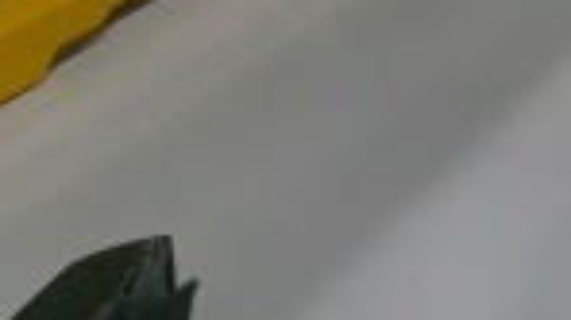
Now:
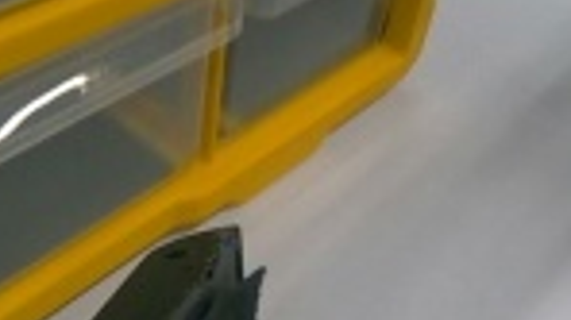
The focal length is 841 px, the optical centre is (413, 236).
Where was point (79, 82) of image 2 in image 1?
out of view
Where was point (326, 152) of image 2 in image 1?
out of view
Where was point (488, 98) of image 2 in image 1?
out of view
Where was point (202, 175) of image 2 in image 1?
out of view
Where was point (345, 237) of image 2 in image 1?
out of view
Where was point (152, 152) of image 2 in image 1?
out of view
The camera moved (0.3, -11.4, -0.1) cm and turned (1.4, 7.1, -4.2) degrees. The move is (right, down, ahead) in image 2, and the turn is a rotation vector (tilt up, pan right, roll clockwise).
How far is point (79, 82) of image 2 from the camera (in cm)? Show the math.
Match in image 1: out of view, so can't triangulate
Depth ≈ 22.2 cm
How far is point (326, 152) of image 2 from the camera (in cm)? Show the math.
Match in image 1: out of view, so can't triangulate
Depth ≈ 37.7 cm
